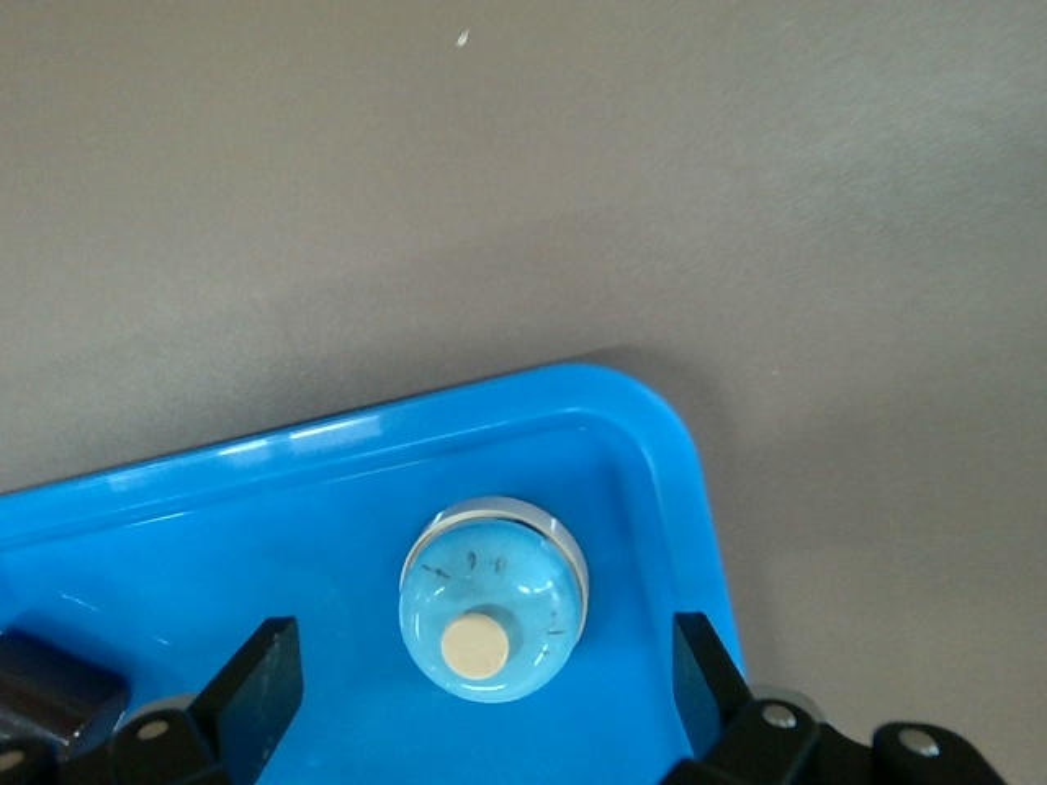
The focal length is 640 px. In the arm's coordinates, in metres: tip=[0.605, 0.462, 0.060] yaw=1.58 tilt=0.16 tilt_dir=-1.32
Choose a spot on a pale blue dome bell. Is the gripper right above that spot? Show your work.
Pale blue dome bell: pixel (496, 576)
Going straight down, the gripper lands at: (502, 586)
Gap right in the image ≈ -0.002 m
Gap up in the image ≈ 0.002 m
Image right, in the arm's axes = (cos(yaw), sin(yaw)) = (cos(1.58), sin(1.58)) = (-0.009, 1.000)
Image up, in the arm's axes = (-sin(yaw), cos(yaw)) = (-1.000, -0.009)
Move = gap right · image right + gap up · image up = -0.002 · (-0.009, 1.000) + 0.002 · (-1.000, -0.009) = (-0.002, -0.002) m
New position = tip + move = (0.605, 0.462) + (-0.002, -0.002) = (0.603, 0.460) m
Distance to move = √((-0.002)² + (-0.002)²) = 0.003 m
Lined up (within 0.02 m)? 0.003 < 0.02, so yes
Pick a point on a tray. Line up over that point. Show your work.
Tray: pixel (151, 565)
Going straight down, the gripper lands at: (502, 586)
Gap right in the image ≈ -0.144 m
Gap up in the image ≈ -0.016 m, after correcting for the viewing angle (in raw pixels, the point is above the landing spot)
Image right, in the arm's axes = (cos(yaw), sin(yaw)) = (cos(1.58), sin(1.58)) = (-0.009, 1.000)
Image up, in the arm's axes = (-sin(yaw), cos(yaw)) = (-1.000, -0.009)
Move = gap right · image right + gap up · image up = -0.144 · (-0.009, 1.000) + (-0.016) · (-1.000, -0.009) = (0.017, -0.144) m
New position = tip + move = (0.605, 0.462) + (0.017, -0.144) = (0.622, 0.318) m
Distance to move = √(0.017² + (-0.144)²) = 0.145 m
Lined up before moving (within 0.02 m)? 0.145 ≥ 0.02, so no
